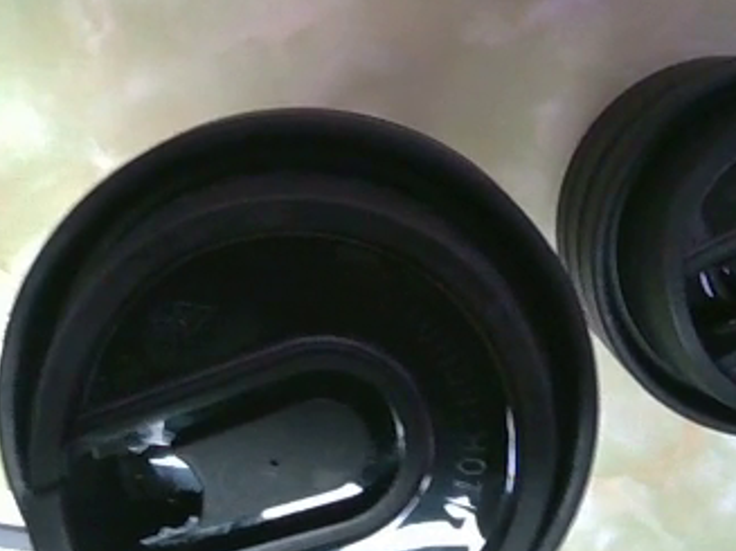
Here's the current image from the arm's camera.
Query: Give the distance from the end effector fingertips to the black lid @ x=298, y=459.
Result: It measures 0.025 metres.
